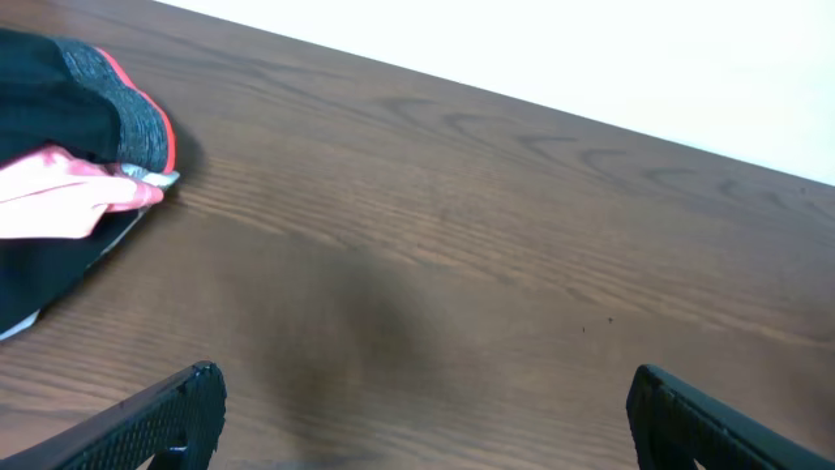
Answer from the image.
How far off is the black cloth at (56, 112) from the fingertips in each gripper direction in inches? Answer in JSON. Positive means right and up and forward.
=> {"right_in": -10, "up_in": 1, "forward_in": 9}
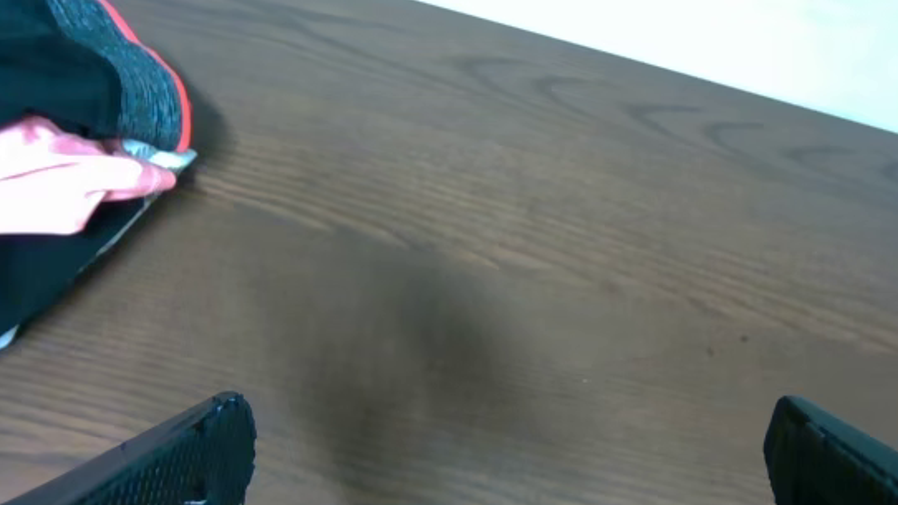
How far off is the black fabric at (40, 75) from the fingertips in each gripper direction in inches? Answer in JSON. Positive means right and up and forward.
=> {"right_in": -10, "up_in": 1, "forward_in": 9}
